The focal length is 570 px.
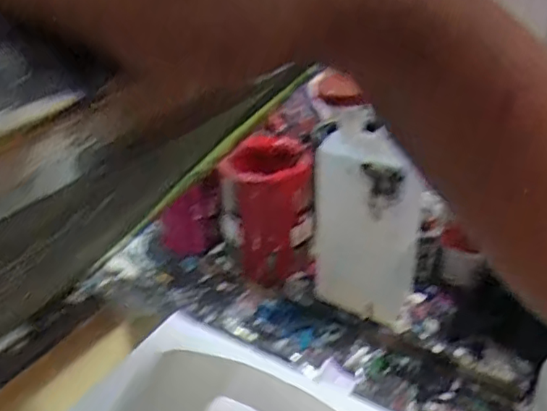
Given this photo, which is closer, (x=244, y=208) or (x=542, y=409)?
(x=542, y=409)

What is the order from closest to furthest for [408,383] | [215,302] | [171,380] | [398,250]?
1. [171,380]
2. [408,383]
3. [398,250]
4. [215,302]

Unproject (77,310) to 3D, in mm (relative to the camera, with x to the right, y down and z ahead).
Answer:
(-237, 127, 690)

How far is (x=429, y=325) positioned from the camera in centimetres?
60.7

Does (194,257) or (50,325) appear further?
(194,257)

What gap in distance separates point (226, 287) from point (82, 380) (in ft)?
0.649

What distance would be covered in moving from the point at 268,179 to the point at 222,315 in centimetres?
17.7

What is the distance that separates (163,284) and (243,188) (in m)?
0.190

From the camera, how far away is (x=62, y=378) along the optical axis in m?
0.649

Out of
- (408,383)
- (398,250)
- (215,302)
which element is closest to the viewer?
(408,383)

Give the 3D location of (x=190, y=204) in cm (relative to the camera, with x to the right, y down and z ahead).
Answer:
(-10.6, -0.1, 72.7)

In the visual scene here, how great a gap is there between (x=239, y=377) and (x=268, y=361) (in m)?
0.126

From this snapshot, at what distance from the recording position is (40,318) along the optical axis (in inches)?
26.20

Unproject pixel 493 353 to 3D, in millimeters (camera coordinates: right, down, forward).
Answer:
(220, 148, 570)

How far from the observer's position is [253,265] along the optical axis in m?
0.684

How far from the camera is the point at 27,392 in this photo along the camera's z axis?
2.047ft

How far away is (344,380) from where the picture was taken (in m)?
0.569

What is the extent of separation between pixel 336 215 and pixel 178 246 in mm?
254

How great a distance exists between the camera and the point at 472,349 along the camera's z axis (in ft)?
1.902

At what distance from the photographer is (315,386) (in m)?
0.554

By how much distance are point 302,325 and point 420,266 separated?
0.488 feet

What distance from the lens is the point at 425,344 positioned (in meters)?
0.598

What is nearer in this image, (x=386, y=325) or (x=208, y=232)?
(x=386, y=325)
